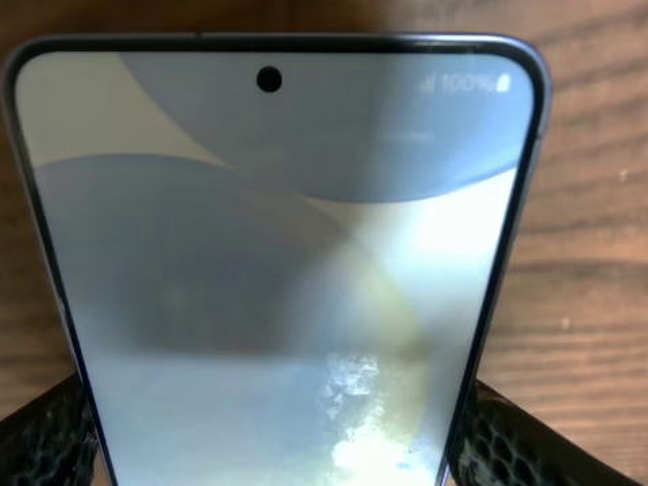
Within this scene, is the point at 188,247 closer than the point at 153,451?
Yes

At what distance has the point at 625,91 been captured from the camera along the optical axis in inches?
2.80

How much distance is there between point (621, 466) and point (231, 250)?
11.2 centimetres

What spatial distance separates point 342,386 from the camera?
83 millimetres

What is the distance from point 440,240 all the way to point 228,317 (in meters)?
0.037

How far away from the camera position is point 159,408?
0.084m

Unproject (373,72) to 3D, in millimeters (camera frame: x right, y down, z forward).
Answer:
(6, -22, 57)

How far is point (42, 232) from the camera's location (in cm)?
6.6

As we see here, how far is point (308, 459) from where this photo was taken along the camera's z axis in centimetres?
9.3

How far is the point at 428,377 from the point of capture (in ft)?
0.273

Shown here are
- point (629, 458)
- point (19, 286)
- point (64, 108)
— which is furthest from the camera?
point (629, 458)

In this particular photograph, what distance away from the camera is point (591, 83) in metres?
0.070

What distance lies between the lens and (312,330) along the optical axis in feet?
0.251

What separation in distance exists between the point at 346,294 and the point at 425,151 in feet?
0.085

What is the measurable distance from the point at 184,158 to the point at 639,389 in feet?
0.350

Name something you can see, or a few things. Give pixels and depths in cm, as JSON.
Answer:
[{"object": "phone", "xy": [282, 270], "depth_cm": 7.1}]

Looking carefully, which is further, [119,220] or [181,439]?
[181,439]

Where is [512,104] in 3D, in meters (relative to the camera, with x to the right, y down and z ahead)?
(0.025, -0.019, 0.061)
